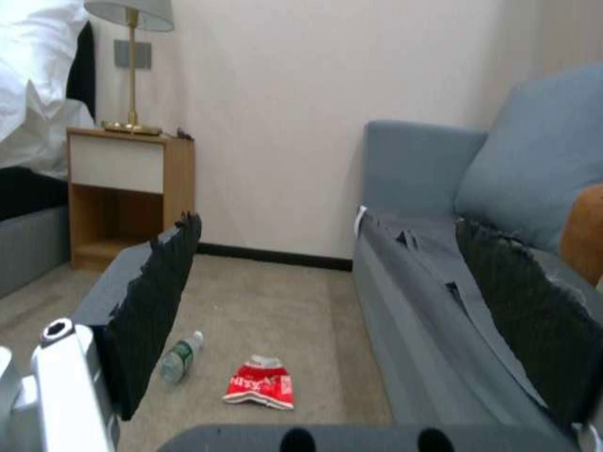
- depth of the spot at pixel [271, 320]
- 1.10 m
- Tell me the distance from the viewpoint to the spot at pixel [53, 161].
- 1.21 m
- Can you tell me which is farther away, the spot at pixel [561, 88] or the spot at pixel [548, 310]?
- The spot at pixel [561, 88]
